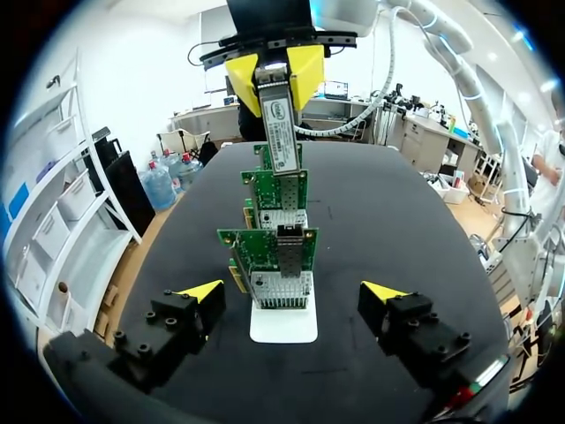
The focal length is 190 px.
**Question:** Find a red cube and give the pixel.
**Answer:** not found

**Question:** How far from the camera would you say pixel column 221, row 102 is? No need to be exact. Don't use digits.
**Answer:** two hundred twenty-six centimetres

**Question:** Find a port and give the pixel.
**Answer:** column 290, row 249

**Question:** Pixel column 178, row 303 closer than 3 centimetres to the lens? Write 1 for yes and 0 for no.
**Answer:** 0

